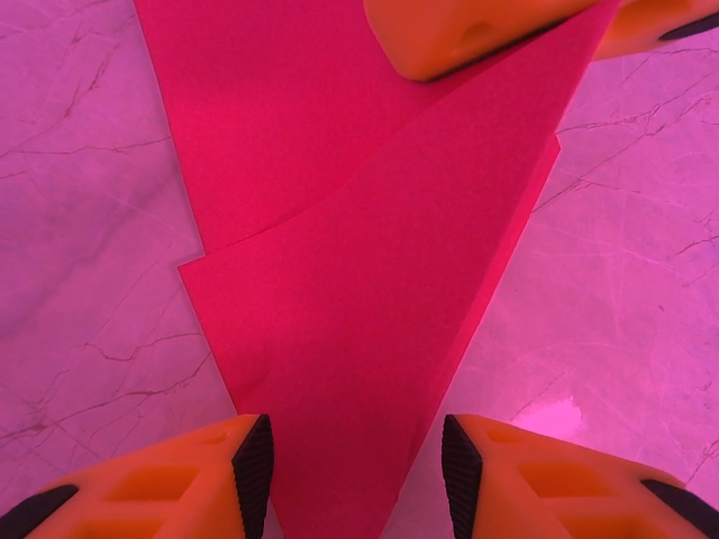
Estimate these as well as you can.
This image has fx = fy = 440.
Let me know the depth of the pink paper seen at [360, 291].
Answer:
9.5 centimetres
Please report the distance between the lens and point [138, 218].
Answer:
10.2 centimetres
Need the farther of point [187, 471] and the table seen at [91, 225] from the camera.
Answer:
the table seen at [91, 225]
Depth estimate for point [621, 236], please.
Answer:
12.2 centimetres
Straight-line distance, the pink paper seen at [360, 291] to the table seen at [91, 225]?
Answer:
6.3 centimetres
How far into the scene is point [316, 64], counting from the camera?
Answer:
10.7 centimetres
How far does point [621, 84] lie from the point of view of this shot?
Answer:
12.8 centimetres
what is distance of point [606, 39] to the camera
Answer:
6.3 centimetres
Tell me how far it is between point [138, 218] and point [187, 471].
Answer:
5.9 centimetres
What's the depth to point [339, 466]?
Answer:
9.7 centimetres
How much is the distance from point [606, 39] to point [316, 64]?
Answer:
6.6 centimetres
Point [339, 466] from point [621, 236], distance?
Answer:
9.7 centimetres
